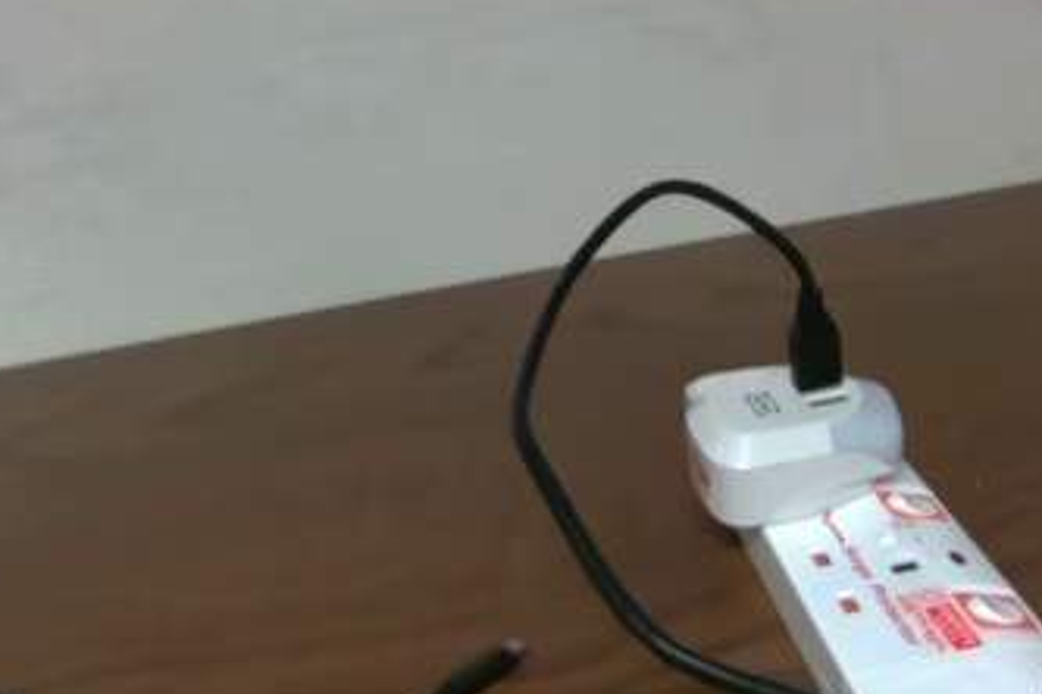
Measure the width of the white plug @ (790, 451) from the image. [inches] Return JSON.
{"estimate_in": 3}
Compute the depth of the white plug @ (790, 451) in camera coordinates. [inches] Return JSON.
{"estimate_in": 13}
